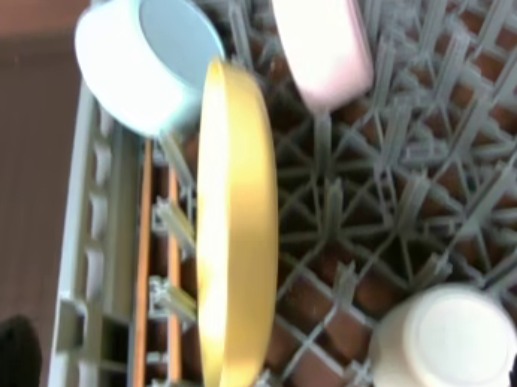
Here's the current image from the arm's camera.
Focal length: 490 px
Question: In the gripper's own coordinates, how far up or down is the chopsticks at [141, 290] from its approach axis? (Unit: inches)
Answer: down: 5.8 inches

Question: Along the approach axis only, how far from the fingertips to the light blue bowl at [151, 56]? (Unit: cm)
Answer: approx. 26.2 centimetres

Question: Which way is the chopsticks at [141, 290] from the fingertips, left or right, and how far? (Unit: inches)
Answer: left: 3.9 inches

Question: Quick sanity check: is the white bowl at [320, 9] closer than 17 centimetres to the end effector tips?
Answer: no

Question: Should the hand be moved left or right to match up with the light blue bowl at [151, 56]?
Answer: left

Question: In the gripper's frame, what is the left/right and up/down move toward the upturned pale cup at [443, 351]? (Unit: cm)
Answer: right: 8.4 centimetres / down: 10.6 centimetres

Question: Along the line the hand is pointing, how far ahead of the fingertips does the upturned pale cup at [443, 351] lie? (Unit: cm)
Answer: approx. 11.4 centimetres

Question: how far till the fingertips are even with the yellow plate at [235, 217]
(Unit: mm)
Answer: approx. 95 millimetres

